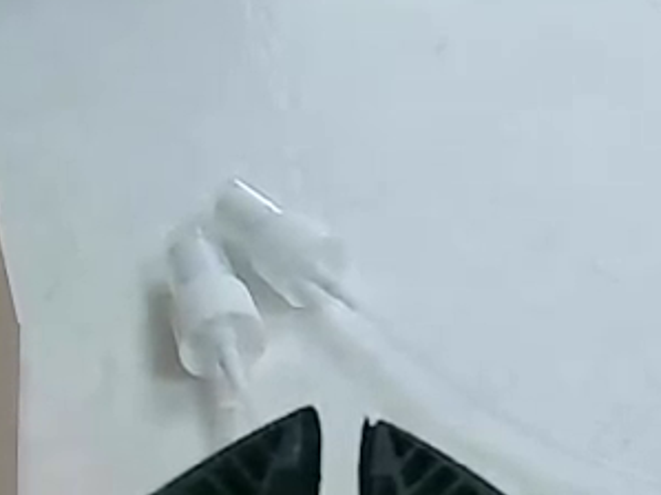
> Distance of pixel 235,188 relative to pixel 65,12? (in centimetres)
15.7 centimetres
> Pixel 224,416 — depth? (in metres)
0.282 metres
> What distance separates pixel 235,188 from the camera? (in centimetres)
32.2 centimetres
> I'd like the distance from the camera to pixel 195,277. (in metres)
0.291 metres
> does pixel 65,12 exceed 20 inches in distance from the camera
no
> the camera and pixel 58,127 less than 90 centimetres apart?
yes
